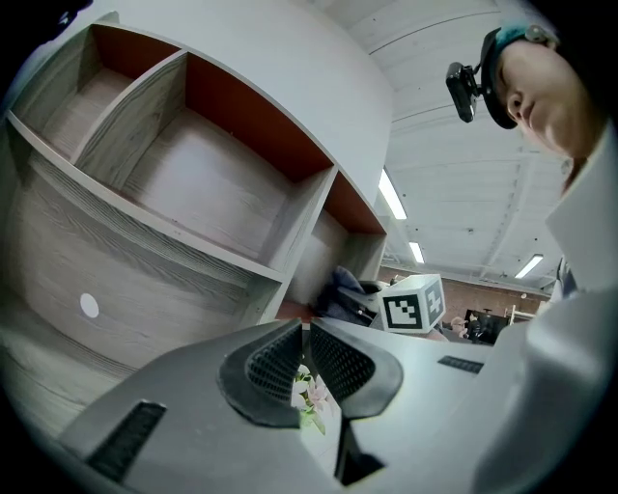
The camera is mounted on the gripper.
the point at (347,273) z-depth (m): 0.305
the point at (310,306) camera distance (m): 0.406
excess range of the point at (364,123) relative to the point at (267,249) (m): 0.242
distance from camera to the point at (278,271) (m): 0.214
